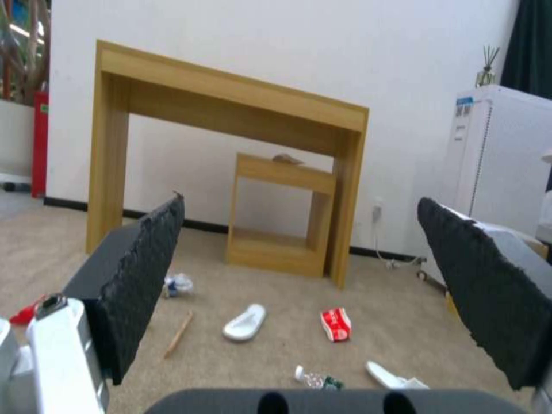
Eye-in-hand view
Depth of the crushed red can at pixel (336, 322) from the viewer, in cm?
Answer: I'd say 116.7 centimeters.
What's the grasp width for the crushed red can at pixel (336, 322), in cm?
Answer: Just about 10.8 centimeters.
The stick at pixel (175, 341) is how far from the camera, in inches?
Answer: The depth is 35.8 inches.
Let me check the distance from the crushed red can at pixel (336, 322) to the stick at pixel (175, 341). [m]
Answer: Estimated: 0.644 meters.
